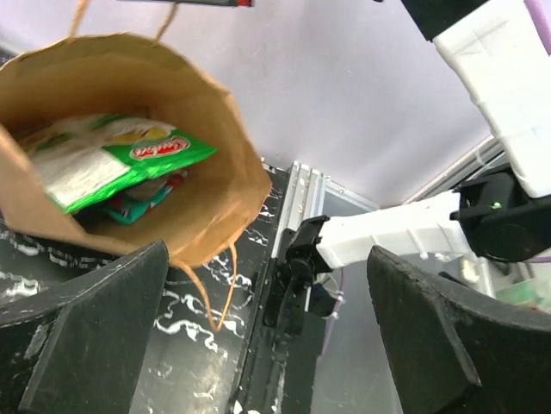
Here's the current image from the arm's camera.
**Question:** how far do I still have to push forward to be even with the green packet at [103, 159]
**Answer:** 19.8 centimeters more.

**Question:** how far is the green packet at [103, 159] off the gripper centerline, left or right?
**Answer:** Just about 18.3 centimeters left.

